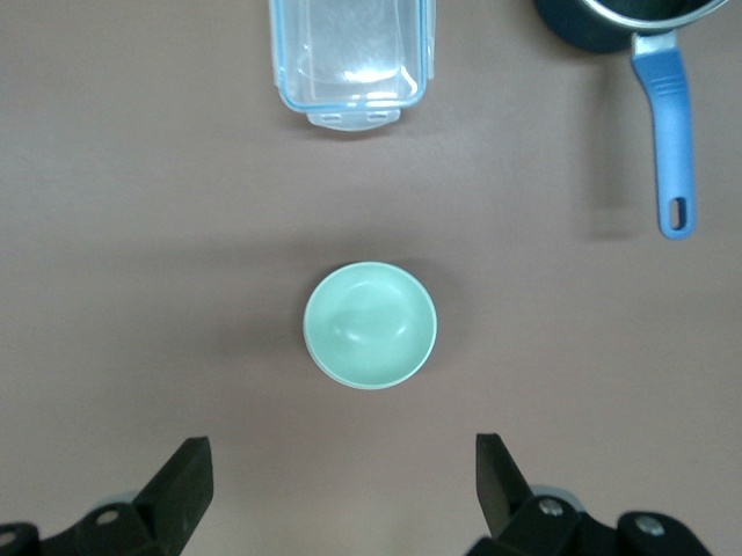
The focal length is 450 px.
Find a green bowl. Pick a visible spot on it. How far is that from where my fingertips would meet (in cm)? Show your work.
Where the fingertips would meet: pixel (344, 443), depth ≈ 16.4 cm
Green bowl: pixel (369, 315), depth ≈ 49.6 cm
Forward = object depth − fingertip depth = 49.6 − 16.4 = 33.2 cm
Right of the fingertips ≈ 0.6 cm
Down from the fingertips ≈ -2.0 cm
Total distance = √(forward² + right² + down²) = √(33.2² + 0.6² + (-2.0)²) = 33.3 cm
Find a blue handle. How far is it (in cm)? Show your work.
Position in the image: (657, 68)
Edge pixels: (656, 51), (686, 236)
Size in the image = √((686 − 656)² + (236 − 51)²) = 187 px
Actual size ≈ 15.9 cm
Distance = focal length × actual size / size in the image = 450 × 15.9 / 187 = 38.3 cm
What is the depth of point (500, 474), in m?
0.120
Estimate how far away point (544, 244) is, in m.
0.482
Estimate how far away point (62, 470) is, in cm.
55.4
